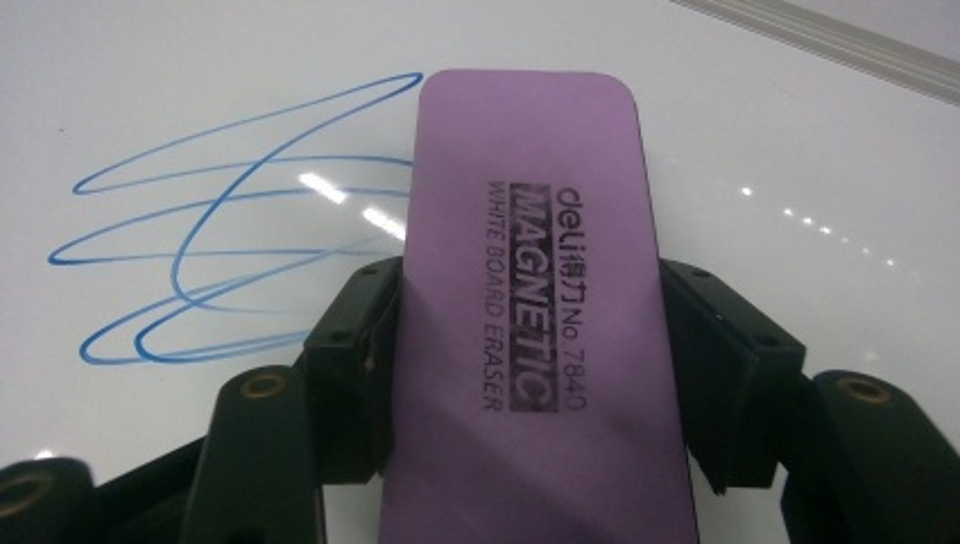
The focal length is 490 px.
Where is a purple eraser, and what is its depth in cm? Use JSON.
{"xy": [537, 459], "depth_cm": 7.4}
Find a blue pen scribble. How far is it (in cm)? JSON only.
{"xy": [195, 300], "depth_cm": 12.0}
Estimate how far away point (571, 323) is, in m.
0.08
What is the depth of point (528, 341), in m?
0.08
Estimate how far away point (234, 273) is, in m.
0.12
